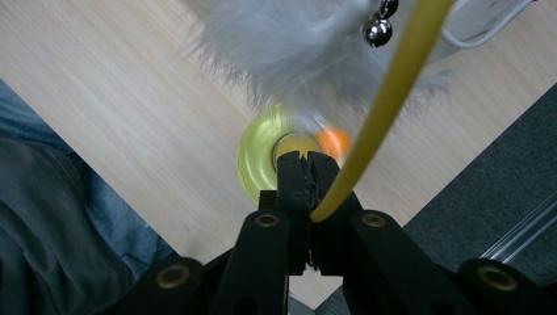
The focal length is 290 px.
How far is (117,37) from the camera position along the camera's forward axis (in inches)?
14.09

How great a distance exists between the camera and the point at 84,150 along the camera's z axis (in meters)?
0.366

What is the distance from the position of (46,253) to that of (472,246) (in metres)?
1.222

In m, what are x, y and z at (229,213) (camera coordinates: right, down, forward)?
(-0.063, 0.072, 0.369)

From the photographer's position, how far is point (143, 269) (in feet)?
1.445

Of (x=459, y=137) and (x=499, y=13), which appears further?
(x=459, y=137)

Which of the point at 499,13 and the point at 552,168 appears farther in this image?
the point at 552,168

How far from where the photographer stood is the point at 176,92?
1.185ft

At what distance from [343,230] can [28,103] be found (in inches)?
17.78

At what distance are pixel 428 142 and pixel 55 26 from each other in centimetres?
49.5

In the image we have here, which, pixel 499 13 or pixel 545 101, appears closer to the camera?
pixel 499 13

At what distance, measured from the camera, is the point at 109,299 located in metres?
0.427

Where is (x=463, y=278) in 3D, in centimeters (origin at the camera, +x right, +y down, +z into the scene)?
(3.8, 2.5, 5.8)

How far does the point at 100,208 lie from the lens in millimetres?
410

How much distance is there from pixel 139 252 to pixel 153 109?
0.715 feet

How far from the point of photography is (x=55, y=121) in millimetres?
364

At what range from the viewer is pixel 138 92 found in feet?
1.187

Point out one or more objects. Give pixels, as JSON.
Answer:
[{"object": "cat wand", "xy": [394, 84]}]
